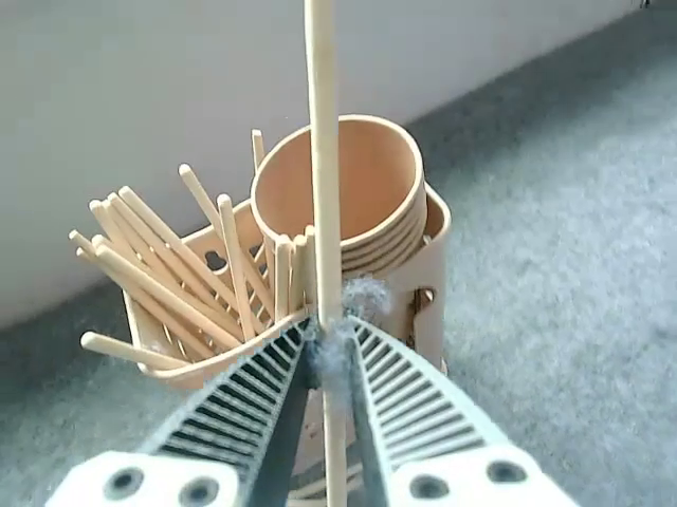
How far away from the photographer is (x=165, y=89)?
0.373 metres

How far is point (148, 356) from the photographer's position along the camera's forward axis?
187mm

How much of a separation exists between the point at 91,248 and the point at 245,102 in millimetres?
255

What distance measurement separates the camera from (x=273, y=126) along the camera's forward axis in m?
0.440

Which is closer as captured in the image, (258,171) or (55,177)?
(258,171)

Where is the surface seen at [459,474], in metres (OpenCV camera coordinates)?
(0.019, 0.034, 0.074)

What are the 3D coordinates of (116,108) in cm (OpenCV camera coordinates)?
(-16.7, -11.0, 36.4)

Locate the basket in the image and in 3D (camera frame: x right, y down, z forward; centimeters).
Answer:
(437, 228), at (4.4, -1.1, 21.1)

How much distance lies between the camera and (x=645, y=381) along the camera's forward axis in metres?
0.306

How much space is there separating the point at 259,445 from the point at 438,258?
14.7 cm

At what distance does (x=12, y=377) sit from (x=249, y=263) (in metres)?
0.285

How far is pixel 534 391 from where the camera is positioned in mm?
314

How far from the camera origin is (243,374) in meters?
0.107

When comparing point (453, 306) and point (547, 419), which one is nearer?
point (547, 419)

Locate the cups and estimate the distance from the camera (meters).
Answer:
(376, 195), 0.247 meters

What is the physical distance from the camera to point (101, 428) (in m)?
0.351

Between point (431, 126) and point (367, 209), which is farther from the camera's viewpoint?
point (431, 126)

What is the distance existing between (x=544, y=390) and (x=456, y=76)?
0.342 metres

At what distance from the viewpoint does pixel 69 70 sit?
0.332 metres
